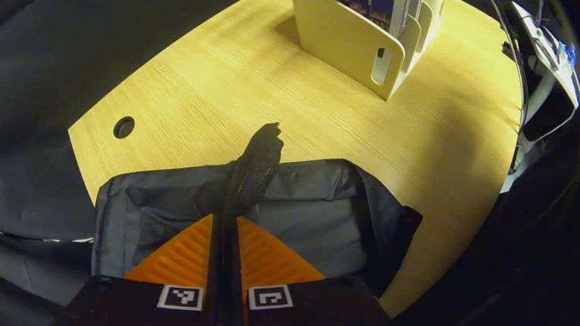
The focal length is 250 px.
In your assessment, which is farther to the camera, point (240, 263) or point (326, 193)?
point (326, 193)

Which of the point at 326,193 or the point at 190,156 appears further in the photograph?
the point at 190,156

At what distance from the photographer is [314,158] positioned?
1.233ft

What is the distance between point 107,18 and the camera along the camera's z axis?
0.941 ft

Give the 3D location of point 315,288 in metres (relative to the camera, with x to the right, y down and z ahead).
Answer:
(0.013, 0.052, 0.079)

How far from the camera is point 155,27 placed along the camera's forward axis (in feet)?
1.298

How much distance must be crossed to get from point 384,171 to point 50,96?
2.176 ft

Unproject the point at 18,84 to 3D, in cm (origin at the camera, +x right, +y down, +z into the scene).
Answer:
(-50.9, -14.9, 22.2)

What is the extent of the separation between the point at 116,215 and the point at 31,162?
0.448 m

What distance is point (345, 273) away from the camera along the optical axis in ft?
0.934

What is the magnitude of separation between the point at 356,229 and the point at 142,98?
49.3cm

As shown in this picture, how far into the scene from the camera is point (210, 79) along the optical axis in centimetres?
44.4

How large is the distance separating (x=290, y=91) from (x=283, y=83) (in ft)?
0.077

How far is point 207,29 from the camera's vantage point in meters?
0.500

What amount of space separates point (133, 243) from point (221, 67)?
409 millimetres

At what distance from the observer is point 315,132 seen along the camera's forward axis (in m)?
0.392

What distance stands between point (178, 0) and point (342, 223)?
57.5 cm

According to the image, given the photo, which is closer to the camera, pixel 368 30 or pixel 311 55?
pixel 368 30

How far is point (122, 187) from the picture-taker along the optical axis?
284mm

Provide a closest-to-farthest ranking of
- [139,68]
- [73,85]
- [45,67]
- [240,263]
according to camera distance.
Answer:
[240,263], [45,67], [73,85], [139,68]

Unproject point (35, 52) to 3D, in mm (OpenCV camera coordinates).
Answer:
(-445, -213, 211)

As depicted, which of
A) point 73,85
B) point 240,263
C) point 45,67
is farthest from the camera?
point 73,85

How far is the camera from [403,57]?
0.295m
